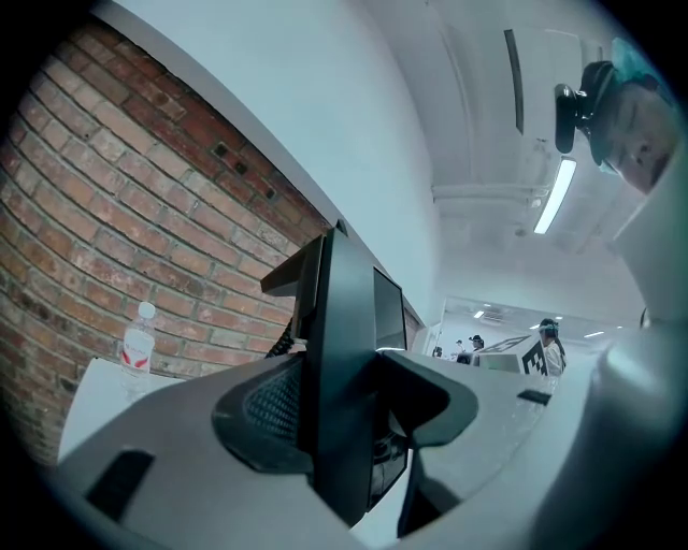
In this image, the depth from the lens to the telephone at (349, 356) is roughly 7.8 cm.
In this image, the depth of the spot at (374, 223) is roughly 73.1 cm.
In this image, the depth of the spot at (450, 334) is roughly 545.6 cm.
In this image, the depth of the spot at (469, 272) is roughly 267.5 cm.
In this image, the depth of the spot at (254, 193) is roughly 42.7 cm.
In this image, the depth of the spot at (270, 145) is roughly 33.9 cm.
